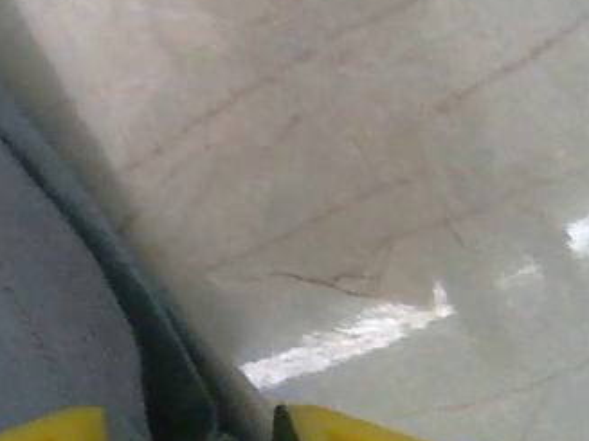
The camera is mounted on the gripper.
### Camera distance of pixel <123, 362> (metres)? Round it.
0.12

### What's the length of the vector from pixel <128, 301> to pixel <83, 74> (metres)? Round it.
0.04

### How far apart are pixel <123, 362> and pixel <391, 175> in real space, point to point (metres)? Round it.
0.05

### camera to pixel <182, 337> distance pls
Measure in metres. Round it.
0.12

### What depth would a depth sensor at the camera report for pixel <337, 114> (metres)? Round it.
0.10

